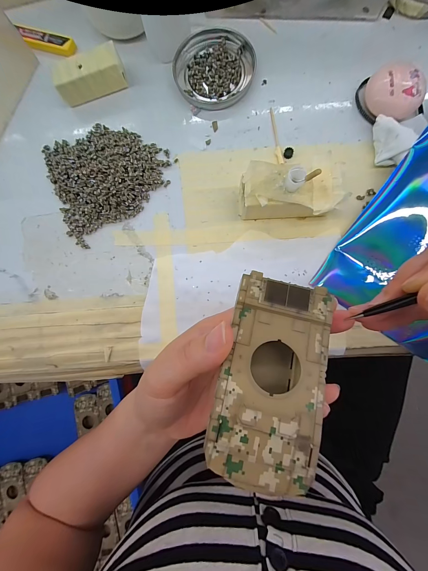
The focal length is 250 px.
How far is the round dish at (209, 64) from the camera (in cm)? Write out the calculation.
Edges: (172, 68), (255, 68)
Real size: about 8.3 cm
Size in pixels = 255 - 172 = 83 px
Distance from the camera = focal length * real size / size in pixels = 250 * 8.3 / 83 = 25.0 cm
